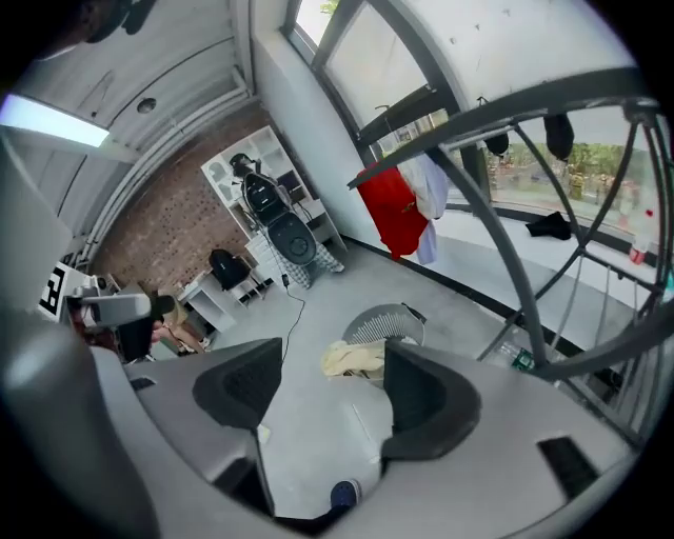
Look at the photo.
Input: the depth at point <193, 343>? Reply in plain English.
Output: The depth of point <193, 343> is 1.45 meters.
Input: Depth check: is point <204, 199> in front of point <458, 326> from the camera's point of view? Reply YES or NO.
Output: NO
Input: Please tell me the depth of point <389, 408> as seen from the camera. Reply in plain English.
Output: Seen from the camera, point <389, 408> lies at a depth of 0.56 meters.
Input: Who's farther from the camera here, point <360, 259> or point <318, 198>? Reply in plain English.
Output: Between point <360, 259> and point <318, 198>, the object deeper in the scene is point <318, 198>.
